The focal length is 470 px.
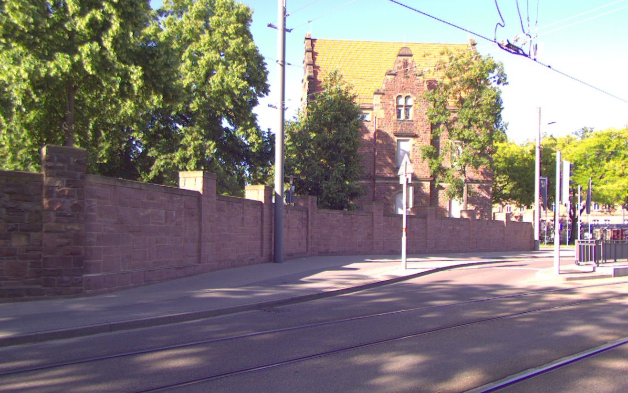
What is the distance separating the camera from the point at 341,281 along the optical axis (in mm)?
12133

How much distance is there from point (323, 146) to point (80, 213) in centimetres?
1838

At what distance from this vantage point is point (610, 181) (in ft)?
162

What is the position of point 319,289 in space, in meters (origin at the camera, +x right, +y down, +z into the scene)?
(0.13, 2.05, 10.75)

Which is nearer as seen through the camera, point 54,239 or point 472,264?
point 54,239

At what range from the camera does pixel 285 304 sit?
30.1 feet

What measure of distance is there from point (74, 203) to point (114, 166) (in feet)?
112

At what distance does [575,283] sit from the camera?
14096 millimetres

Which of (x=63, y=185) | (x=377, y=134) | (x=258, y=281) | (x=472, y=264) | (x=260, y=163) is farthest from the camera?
(x=377, y=134)

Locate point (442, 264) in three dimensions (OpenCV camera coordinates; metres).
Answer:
(5.23, 2.69, 19.47)

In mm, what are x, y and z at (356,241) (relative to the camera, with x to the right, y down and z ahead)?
(2126, 2208, 23749)

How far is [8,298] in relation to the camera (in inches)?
315

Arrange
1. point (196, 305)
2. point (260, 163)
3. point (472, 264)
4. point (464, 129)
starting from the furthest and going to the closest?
point (464, 129) → point (260, 163) → point (472, 264) → point (196, 305)

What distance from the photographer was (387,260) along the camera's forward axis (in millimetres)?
19095

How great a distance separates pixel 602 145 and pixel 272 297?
172 ft

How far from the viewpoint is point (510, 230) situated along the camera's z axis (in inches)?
1407

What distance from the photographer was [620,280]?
15.0m

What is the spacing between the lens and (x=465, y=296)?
1075 centimetres

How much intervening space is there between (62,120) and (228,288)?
11.4 m

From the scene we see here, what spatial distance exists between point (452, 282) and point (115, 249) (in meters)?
8.88

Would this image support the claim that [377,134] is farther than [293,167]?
Yes

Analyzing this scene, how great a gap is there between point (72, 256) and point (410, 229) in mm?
20910

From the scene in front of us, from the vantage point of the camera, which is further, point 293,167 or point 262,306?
point 293,167
